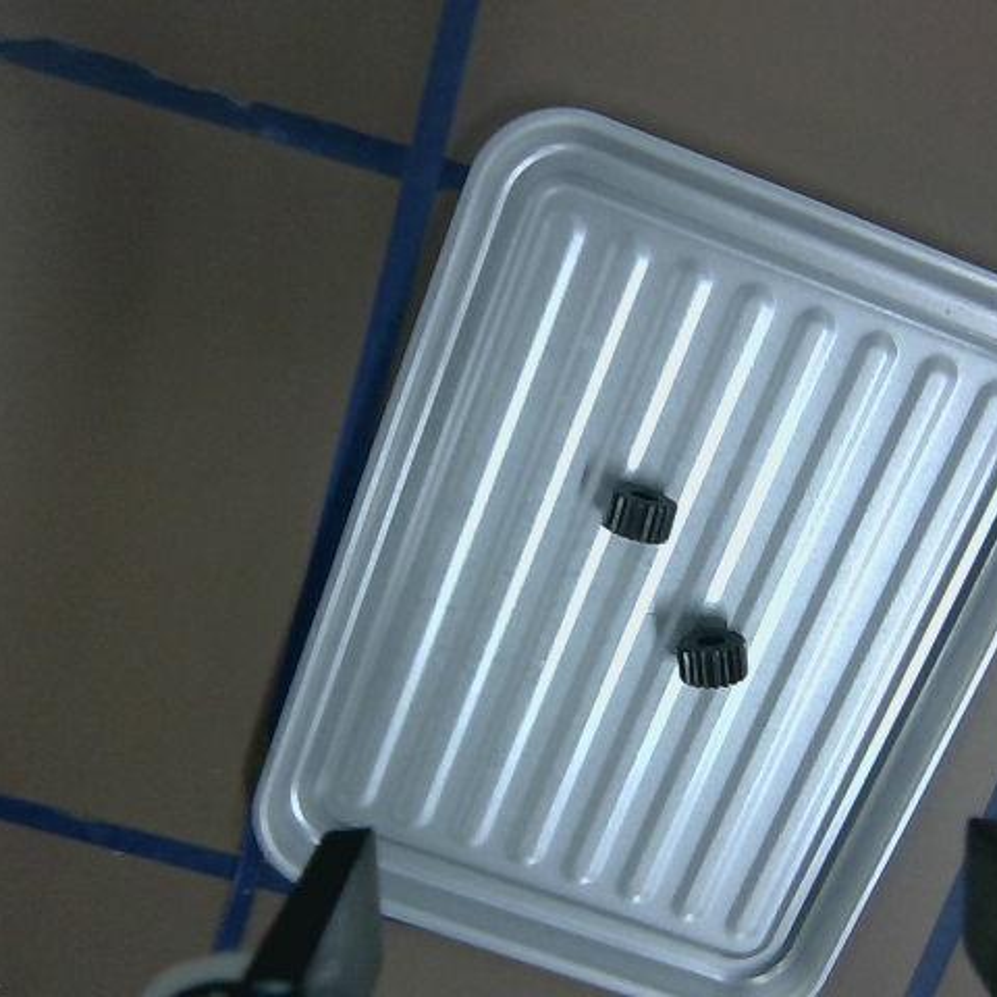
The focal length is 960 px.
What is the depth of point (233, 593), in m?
0.308
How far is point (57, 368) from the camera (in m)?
0.293
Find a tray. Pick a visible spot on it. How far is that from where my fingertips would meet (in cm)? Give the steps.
Where the fingertips would meet: pixel (667, 853), depth ≈ 16.0 cm
Tray: pixel (840, 376), depth ≈ 29.1 cm
Forward = object depth − fingertip depth = 29.1 − 16.0 = 13.1 cm
Right of the fingertips ≈ 6.1 cm
Down from the fingertips ≈ -9.5 cm
Straight-line distance = √(forward² + right² + down²) = √(13.1² + 6.1² + (-9.5)²) = 17.3 cm
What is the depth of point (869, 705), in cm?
31.4
